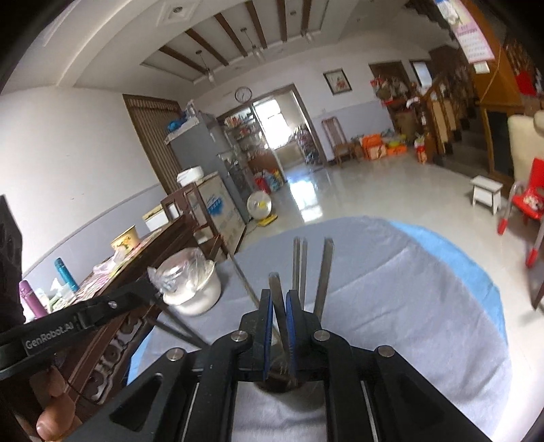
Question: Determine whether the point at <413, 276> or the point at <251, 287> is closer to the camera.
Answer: The point at <413, 276>.

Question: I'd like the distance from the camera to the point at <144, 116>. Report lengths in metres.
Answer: 2.13 metres.

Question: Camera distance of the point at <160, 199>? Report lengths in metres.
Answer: 2.22 metres.

